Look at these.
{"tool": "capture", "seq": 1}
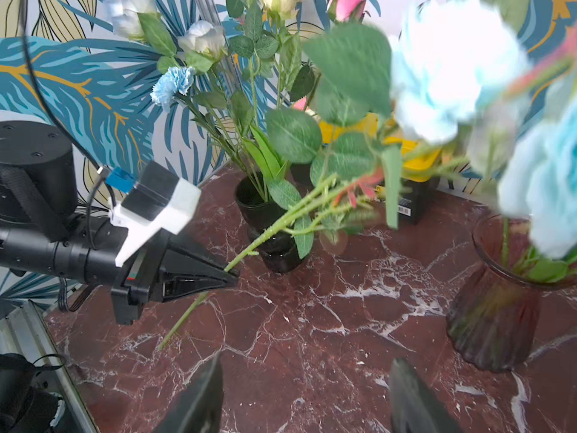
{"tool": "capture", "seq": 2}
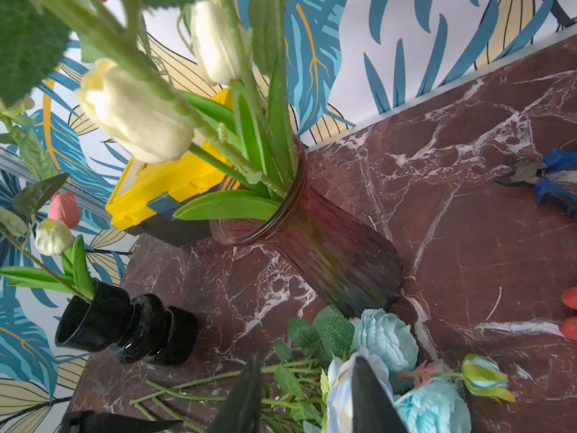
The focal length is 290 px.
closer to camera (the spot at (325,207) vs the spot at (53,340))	the spot at (325,207)
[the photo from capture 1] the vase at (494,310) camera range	33 centimeters
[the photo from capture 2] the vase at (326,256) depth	26 centimeters
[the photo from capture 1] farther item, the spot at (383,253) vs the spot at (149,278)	the spot at (383,253)
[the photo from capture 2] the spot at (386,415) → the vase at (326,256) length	19 centimeters
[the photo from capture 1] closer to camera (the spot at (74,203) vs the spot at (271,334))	the spot at (74,203)
